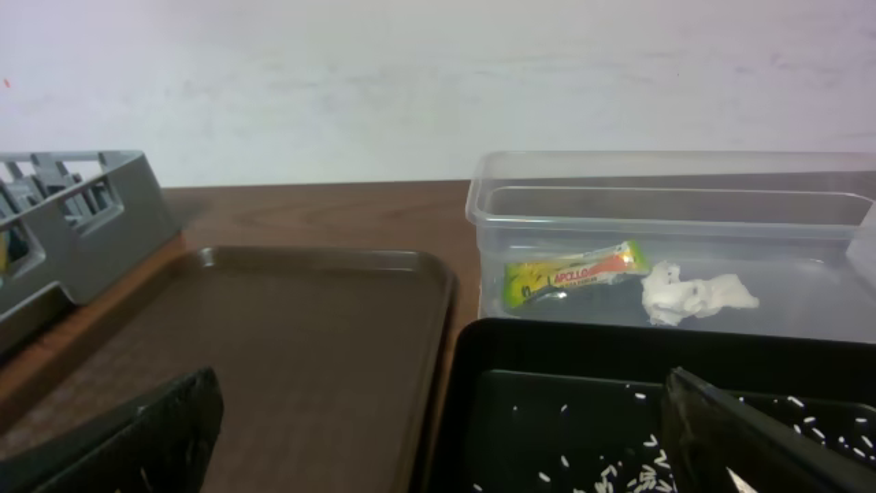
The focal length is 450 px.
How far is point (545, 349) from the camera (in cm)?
30.4
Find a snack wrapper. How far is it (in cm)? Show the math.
Pixel: (594, 267)
Edges: (504, 287), (641, 253)
Size in pixels = √((641 - 504)² + (287 - 253)²) = 141 px
Real size ≈ 11.3 cm
Depth = focal length × real size / size in pixels = 450 × 11.3 / 141 = 36.1 cm
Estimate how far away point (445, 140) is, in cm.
58.8
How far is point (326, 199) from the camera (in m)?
0.593
